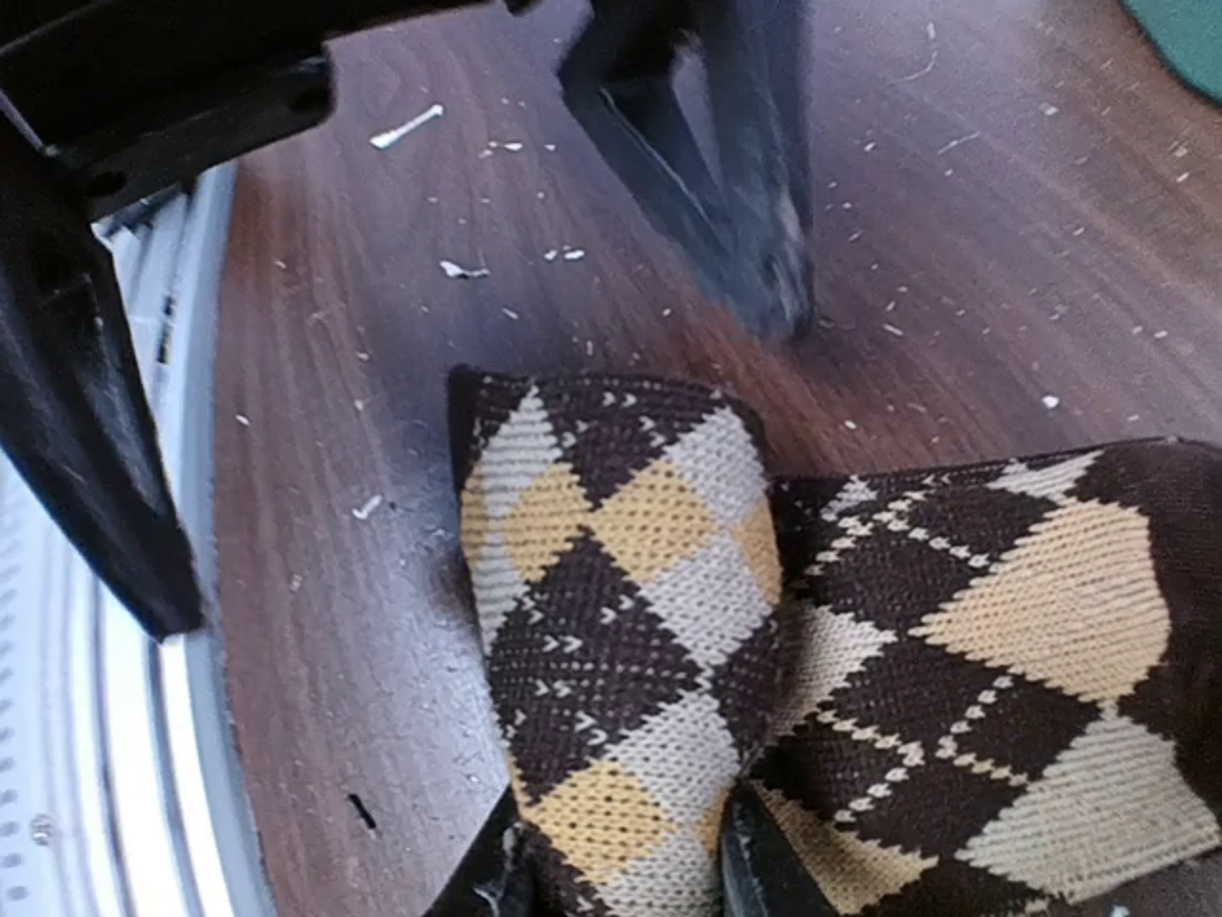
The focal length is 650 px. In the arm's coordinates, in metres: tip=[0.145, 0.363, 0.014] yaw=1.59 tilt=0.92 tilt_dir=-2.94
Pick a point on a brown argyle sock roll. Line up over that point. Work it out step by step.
Brown argyle sock roll: at (1003, 629)
Spot straight below the gripper: (630, 802)
Error right in the picture ≈ 0.058 m
Error up in the picture ≈ 0.020 m
Picture right, in the arm's axes = (cos(yaw), sin(yaw)) = (cos(1.59), sin(1.59)) = (-0.019, 1.000)
Picture up, in the arm's axes = (-sin(yaw), cos(yaw)) = (-1.000, -0.019)
Move = error right × picture right + error up × picture up = 0.058 × (-0.019, 1.000) + 0.020 × (-1.000, -0.019) = (-0.021, 0.058) m
Goal = tip + move = (0.145, 0.363) + (-0.021, 0.058) = (0.124, 0.421) m
Length of the move = √((-0.021)² + 0.058²) = 0.062 m
Lined up already (within 0.02 m)? 0.062 ≥ 0.02, so no
